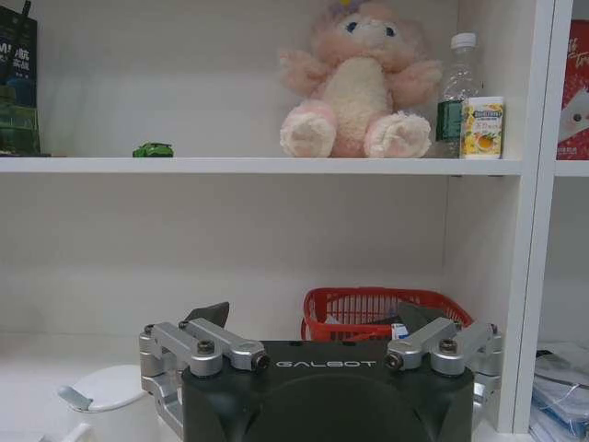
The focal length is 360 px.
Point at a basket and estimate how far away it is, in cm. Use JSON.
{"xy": [356, 308], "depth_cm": 68.7}
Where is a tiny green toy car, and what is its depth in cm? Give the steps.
Location: (150, 149)
Edge pixels: (136, 150), (172, 150)
Span in pixels = 172 - 136 = 36 px
Actual span ~ 5.3 cm
Depth = focal length * actual span / span in pixels = 360 * 5.3 / 36 = 53.0 cm
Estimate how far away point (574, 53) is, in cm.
55.0
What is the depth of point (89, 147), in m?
0.691
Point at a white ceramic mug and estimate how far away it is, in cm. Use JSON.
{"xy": [117, 413], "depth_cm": 36.7}
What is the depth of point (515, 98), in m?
0.435
